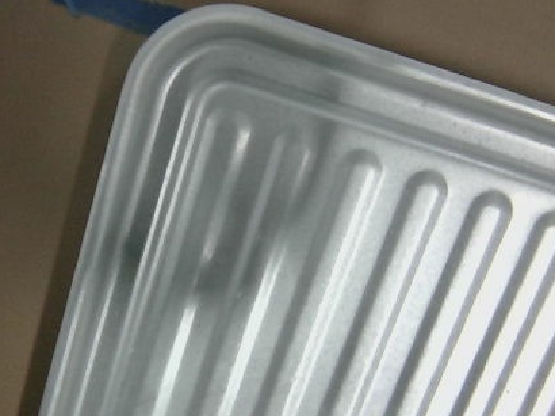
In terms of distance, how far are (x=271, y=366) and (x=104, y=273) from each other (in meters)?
0.059

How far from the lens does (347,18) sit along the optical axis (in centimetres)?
17.7

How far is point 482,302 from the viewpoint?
19.4 cm

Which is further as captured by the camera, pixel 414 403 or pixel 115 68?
pixel 414 403

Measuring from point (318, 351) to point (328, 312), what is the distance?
0.043ft

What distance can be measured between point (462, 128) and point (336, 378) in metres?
0.084

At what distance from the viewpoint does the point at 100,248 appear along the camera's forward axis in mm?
183

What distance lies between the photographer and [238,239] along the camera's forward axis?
186 millimetres

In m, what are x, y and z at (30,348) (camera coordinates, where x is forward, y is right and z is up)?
(0.191, -0.077, -0.044)

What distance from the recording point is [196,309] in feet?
0.623

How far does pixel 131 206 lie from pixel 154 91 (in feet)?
0.112

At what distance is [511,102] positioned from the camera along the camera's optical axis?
0.579 ft

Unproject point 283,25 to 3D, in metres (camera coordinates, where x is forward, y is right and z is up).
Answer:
(0.165, 0.001, 0.047)

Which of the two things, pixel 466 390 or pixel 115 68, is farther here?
pixel 466 390

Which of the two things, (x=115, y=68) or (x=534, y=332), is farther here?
(x=534, y=332)

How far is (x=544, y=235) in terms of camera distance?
19.0cm

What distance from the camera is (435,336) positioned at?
0.640ft

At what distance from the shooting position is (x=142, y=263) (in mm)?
186

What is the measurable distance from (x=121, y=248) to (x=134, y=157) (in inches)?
1.10

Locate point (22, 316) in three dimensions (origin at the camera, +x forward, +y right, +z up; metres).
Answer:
(0.189, -0.079, -0.033)

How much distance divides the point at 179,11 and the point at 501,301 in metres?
0.127
